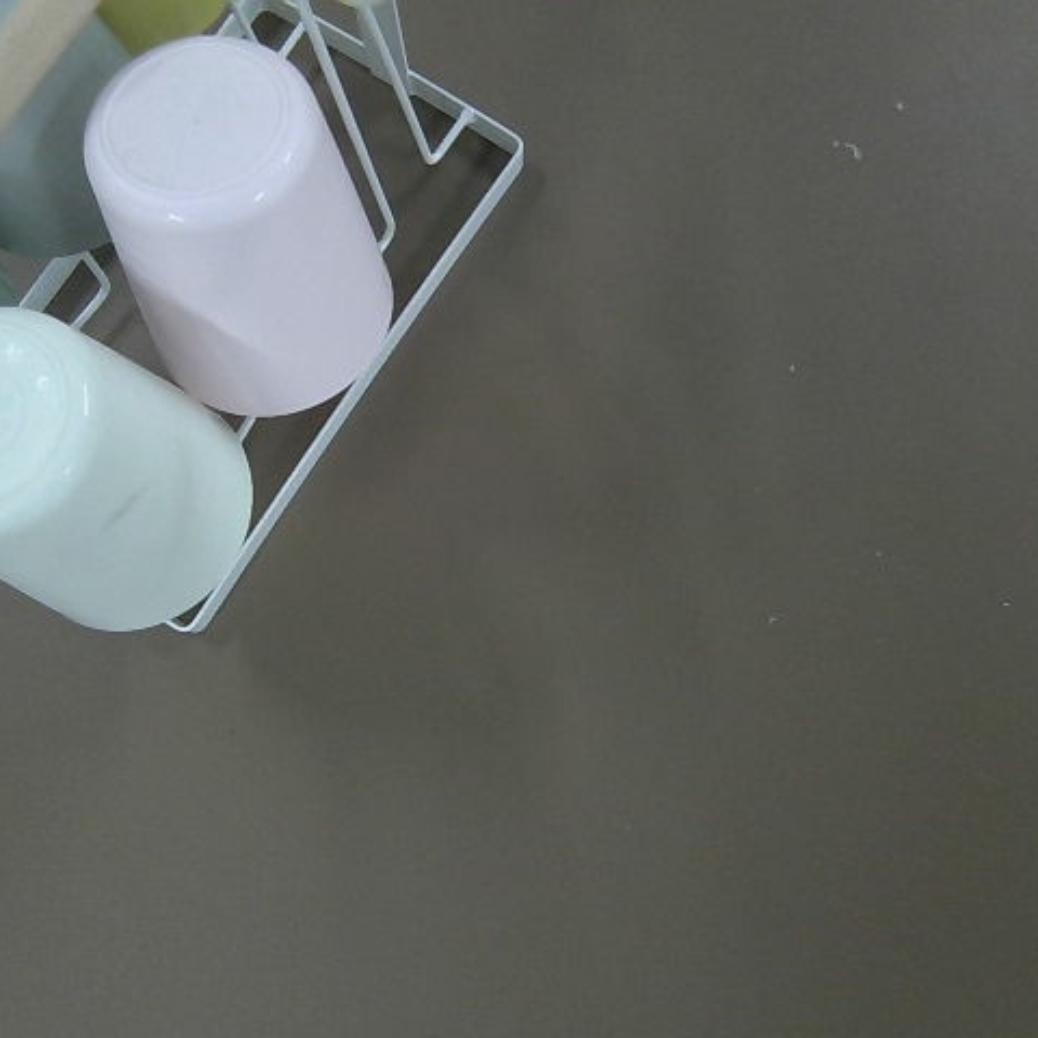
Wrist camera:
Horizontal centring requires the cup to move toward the right.
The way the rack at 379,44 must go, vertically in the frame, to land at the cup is down.
